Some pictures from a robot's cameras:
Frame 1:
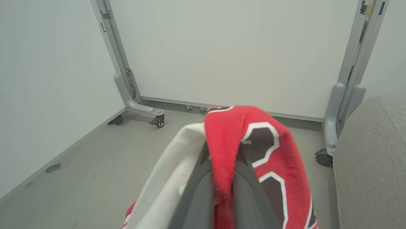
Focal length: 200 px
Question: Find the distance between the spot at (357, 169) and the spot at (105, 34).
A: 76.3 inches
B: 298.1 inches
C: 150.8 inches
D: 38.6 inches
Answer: D

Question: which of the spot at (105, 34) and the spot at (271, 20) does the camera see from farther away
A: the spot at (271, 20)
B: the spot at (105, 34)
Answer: B

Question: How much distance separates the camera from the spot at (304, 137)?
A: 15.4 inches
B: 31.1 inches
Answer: B

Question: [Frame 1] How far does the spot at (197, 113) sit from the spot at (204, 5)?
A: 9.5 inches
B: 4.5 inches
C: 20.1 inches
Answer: C

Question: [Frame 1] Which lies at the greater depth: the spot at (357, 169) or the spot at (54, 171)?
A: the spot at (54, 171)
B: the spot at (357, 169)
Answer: A

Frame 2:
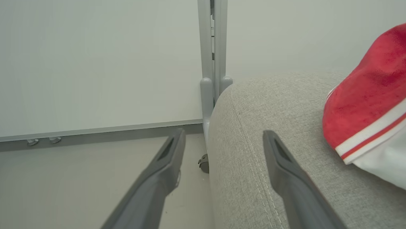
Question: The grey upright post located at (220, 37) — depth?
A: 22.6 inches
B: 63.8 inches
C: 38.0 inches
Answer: A

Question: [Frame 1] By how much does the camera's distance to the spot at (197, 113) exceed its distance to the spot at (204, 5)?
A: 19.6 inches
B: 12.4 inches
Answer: B

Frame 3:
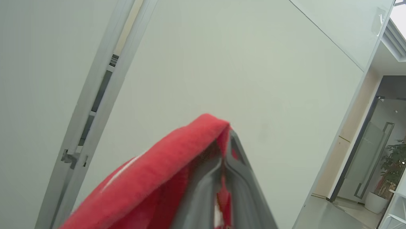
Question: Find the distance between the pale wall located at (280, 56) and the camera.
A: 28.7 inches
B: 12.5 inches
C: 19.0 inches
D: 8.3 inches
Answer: A

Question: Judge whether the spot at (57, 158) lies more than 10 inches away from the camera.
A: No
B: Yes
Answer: B

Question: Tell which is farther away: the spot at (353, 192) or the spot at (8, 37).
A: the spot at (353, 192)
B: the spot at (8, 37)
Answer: A

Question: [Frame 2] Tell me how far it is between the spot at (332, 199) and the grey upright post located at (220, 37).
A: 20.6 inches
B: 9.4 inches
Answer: A

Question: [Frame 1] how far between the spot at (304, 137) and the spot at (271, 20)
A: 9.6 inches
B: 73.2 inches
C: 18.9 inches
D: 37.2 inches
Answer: C

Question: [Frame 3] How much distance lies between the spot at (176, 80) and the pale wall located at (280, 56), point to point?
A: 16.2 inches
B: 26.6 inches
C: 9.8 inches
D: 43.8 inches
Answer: A

